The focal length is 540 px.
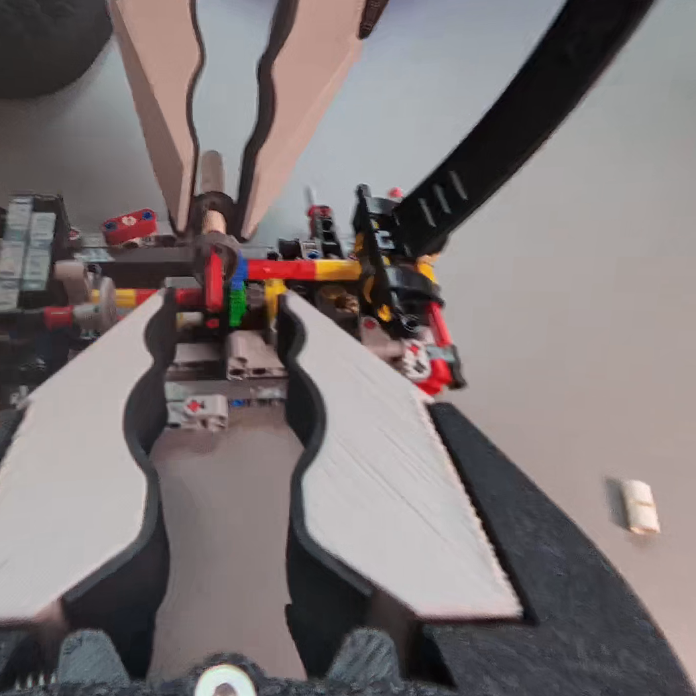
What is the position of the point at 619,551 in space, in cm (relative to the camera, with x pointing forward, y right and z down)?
(21.0, 8.7, 7.0)

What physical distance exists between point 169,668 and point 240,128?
0.826ft

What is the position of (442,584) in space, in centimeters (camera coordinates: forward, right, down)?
(7.0, 1.0, 2.9)

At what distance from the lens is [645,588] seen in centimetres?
20.6

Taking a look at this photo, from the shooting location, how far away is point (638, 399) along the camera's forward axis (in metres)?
0.248

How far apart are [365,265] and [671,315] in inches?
6.29

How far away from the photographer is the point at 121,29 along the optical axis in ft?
0.426

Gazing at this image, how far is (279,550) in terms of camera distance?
7.03 inches

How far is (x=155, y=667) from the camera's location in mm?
151

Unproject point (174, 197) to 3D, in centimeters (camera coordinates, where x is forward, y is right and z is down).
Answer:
(15.6, -5.5, -4.6)

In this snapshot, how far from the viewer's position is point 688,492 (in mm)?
230

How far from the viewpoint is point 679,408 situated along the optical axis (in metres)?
0.250

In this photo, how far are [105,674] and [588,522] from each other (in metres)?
0.194

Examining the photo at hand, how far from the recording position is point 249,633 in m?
0.163

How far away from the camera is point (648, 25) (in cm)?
42.6
